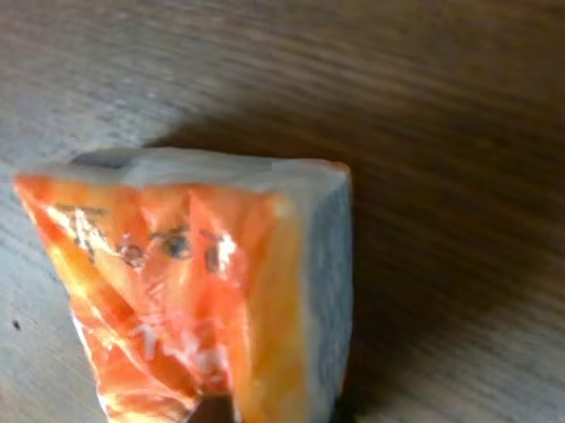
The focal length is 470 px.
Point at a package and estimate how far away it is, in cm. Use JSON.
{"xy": [196, 237], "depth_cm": 6.7}
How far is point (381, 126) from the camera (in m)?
0.070
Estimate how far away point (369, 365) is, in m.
0.088
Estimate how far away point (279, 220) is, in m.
0.062
